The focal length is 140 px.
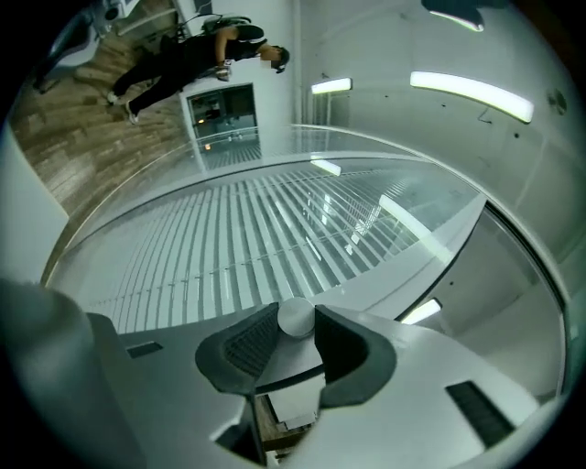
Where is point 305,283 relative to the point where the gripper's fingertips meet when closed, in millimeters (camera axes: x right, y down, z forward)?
(18, 0, 43)

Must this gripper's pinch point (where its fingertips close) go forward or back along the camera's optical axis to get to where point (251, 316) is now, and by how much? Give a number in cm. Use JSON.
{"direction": "back", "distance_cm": 2.6}

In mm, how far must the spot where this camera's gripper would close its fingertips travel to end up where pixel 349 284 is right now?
60

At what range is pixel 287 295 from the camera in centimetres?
14.0

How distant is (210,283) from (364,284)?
179 mm

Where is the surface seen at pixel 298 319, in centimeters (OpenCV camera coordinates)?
(0.2, 6.6, 10.0)

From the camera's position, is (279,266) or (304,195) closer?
(279,266)

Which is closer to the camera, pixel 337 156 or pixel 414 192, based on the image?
pixel 414 192

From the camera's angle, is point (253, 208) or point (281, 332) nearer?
point (281, 332)

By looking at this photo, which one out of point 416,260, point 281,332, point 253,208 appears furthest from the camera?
point 253,208

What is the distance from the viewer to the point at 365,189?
31.5cm

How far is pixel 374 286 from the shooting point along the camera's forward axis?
119 millimetres

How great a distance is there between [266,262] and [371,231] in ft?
0.551

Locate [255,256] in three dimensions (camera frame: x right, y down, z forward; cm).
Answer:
(-5.4, 2.8, 18.2)

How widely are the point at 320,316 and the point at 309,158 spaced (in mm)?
481

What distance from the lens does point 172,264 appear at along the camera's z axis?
17.7 centimetres

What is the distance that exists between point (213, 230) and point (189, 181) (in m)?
0.256

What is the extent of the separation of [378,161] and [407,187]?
0.731 ft

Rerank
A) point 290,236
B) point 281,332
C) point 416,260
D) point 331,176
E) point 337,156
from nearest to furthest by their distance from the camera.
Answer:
point 281,332, point 416,260, point 290,236, point 331,176, point 337,156

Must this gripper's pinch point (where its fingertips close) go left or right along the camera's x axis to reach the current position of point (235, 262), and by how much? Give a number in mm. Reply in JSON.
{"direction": "left", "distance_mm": 74}

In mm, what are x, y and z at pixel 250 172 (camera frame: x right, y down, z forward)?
(-132, -186, 372)

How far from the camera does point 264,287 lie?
0.149 meters

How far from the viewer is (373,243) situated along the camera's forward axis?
0.614 ft

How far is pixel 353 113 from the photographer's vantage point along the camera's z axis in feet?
6.775

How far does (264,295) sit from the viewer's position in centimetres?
14.1

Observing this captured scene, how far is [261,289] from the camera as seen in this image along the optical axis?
0.481ft

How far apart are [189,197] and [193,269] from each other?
0.864ft
